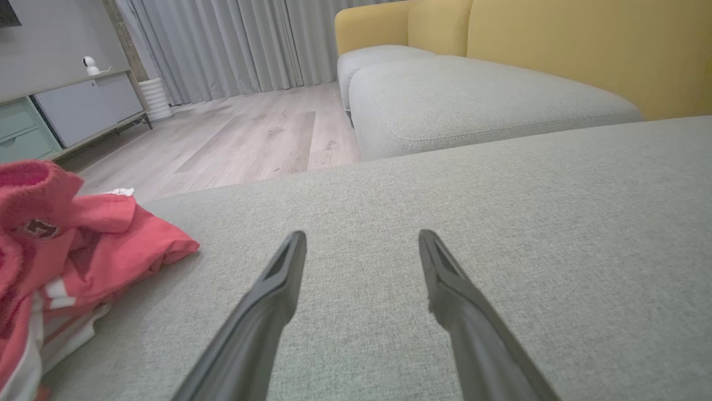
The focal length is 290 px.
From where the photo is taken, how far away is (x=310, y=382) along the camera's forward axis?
13.9cm

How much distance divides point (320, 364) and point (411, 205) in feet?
0.507

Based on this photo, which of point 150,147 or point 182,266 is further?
point 150,147

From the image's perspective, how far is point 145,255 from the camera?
0.676 feet

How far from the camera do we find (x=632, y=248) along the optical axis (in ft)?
0.575

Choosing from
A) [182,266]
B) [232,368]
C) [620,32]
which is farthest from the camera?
[620,32]

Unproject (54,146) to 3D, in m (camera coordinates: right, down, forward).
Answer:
(-1.696, -0.304, 1.567)

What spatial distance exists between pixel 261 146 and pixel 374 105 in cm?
105.7

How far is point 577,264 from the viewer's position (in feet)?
0.563

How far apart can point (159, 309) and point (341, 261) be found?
0.133 meters

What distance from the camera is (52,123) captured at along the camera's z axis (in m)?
1.559

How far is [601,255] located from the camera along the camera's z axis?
0.175 metres

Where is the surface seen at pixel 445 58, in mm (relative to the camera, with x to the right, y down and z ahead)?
(387, -610, 1241)

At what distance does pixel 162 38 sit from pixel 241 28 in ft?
2.759

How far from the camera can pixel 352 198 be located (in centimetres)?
28.5

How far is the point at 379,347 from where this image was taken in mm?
148

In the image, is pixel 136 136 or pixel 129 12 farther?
pixel 129 12
